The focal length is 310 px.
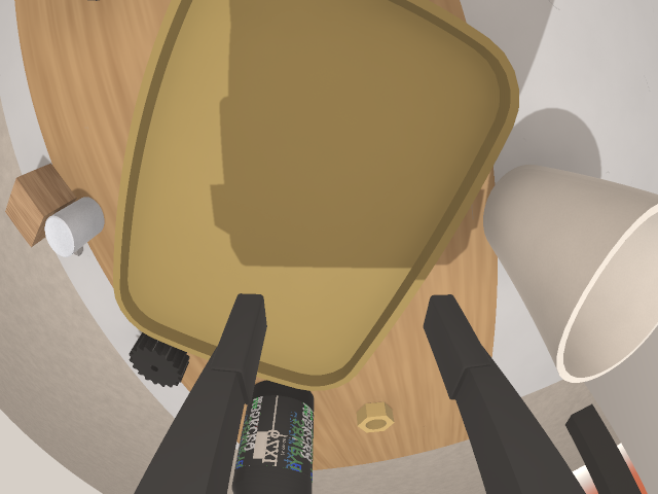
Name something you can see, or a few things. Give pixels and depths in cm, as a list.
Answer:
- block (37, 201): 11.4 cm
- nut (372, 414): 21.2 cm
- cylinder (74, 226): 12.3 cm
- gear (158, 361): 17.6 cm
- cup (569, 254): 7.8 cm
- bottle (276, 442): 16.1 cm

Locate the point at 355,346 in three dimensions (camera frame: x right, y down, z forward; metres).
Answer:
(0.017, 0.063, 0.188)

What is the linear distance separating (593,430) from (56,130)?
2687 mm

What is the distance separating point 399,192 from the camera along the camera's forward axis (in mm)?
144

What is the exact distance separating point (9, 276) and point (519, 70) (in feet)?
6.099

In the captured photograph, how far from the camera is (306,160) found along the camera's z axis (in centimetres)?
13.6

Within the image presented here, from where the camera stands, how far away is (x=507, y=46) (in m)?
0.112

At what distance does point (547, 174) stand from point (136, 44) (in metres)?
0.204

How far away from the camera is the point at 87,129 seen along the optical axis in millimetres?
125

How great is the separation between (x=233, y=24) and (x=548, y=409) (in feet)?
7.285

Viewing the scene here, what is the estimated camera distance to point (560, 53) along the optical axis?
109 mm

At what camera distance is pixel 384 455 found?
0.271 m

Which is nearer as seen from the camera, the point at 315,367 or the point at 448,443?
the point at 315,367

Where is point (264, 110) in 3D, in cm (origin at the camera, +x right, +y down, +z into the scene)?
(-2.8, -6.0, 12.5)

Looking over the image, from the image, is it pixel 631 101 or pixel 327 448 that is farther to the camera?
pixel 327 448

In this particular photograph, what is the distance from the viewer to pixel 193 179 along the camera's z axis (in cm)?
13.9

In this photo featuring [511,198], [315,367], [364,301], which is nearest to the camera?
[511,198]

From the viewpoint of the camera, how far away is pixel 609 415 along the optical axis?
83.1cm
